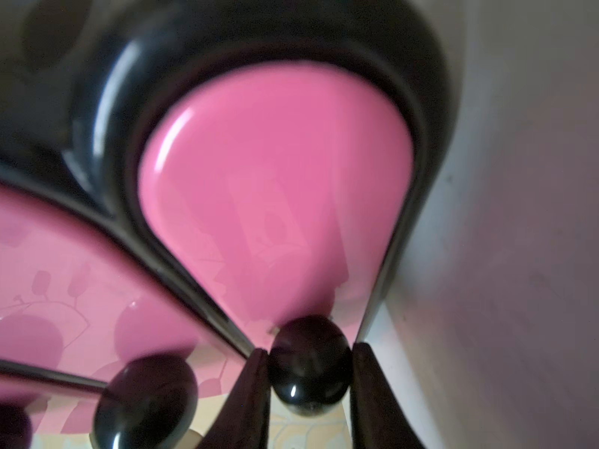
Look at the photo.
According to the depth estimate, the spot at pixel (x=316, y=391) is 8.0 centimetres from the camera.
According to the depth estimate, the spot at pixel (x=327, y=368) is 8.1 centimetres from the camera.
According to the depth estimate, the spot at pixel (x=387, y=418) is 6.3 centimetres from the camera.
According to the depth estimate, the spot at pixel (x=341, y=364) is 8.3 centimetres from the camera.
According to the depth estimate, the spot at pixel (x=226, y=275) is 7.3 centimetres from the camera.
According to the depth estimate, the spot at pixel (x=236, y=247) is 6.6 centimetres from the camera.
